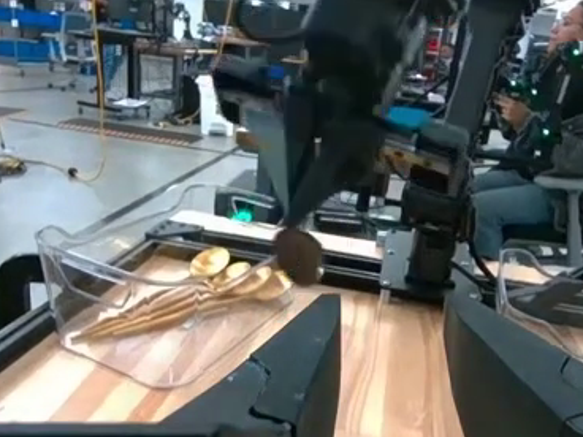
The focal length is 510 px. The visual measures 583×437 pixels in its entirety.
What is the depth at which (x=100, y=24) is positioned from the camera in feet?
17.069

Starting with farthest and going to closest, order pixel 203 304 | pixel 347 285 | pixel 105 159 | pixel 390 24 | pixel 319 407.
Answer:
pixel 105 159 > pixel 347 285 > pixel 203 304 > pixel 390 24 > pixel 319 407

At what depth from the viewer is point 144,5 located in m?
5.248

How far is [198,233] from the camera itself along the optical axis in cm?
73.3

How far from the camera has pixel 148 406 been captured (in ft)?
1.399

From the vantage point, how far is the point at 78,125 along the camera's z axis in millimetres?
5340

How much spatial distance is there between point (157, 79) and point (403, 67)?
19.076ft

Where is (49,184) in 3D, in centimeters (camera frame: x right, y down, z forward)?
(-162.6, -22.9, 368.3)

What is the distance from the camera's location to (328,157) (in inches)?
13.15

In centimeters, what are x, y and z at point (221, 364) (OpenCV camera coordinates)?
(-6.4, 13.6, 48.3)

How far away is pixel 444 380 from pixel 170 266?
14.31 inches

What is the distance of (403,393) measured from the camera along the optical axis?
1.512 feet

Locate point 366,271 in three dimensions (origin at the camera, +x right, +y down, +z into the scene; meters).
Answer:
(0.101, 0.070, 0.670)

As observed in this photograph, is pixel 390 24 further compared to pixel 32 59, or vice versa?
pixel 32 59

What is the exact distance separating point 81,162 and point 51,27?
7.003 feet

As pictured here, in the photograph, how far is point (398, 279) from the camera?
2.116 feet

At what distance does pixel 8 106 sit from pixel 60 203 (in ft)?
8.474

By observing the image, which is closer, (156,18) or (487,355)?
(487,355)

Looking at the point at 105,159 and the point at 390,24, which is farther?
the point at 105,159

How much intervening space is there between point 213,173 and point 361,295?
3683 mm

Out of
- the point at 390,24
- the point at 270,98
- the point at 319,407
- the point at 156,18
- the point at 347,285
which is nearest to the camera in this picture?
the point at 319,407

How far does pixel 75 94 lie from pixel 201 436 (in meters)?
6.399

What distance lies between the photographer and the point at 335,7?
12.30 inches
